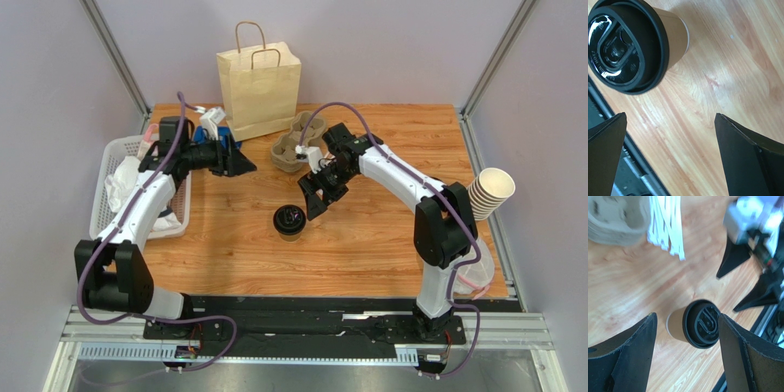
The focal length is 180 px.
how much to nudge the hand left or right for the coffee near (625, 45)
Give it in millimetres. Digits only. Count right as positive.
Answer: -36
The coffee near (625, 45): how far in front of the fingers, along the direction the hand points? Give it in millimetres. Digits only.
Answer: 41
